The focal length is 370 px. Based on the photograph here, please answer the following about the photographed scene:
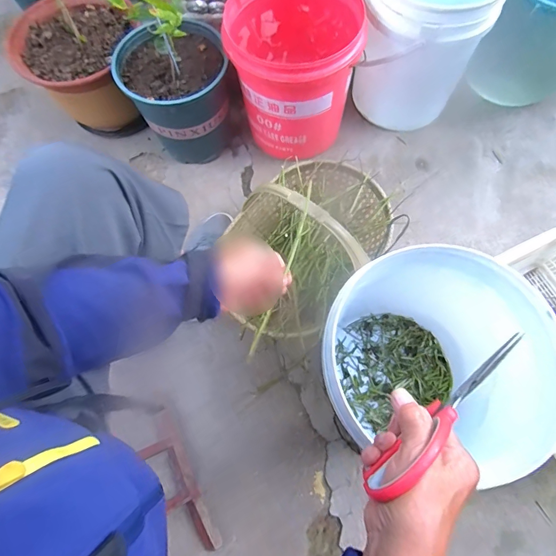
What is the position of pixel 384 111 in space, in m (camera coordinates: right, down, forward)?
(0.300, -0.469, 1.015)

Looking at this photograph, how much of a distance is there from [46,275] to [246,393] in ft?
1.812

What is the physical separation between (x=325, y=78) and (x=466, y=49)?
1.173 feet

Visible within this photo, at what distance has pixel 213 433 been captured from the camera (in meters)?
0.811

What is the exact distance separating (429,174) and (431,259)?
0.505 metres

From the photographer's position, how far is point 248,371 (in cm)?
84.4

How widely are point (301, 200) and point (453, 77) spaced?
1.828ft

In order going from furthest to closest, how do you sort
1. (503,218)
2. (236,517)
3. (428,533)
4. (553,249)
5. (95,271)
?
1. (503,218)
2. (553,249)
3. (236,517)
4. (95,271)
5. (428,533)

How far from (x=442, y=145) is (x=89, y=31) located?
3.199 ft

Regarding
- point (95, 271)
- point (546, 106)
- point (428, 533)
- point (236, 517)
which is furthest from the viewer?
point (546, 106)

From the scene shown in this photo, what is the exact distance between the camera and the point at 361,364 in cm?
82.1

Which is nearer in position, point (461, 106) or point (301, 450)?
point (301, 450)

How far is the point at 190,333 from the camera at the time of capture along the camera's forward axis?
0.891 meters

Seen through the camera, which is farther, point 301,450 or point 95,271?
point 301,450

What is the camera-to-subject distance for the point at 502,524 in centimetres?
74.7

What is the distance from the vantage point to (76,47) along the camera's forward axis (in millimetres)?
921

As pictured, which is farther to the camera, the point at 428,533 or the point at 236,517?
the point at 236,517

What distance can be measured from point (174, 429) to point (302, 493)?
287mm

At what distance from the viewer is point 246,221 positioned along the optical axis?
0.824m

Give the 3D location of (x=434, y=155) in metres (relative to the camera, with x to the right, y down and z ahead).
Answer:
(0.429, -0.338, 0.995)

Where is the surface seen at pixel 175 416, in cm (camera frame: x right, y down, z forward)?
(-21.4, 28.8, 80.8)

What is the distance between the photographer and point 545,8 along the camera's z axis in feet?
2.686

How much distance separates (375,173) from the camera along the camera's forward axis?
0.976 meters
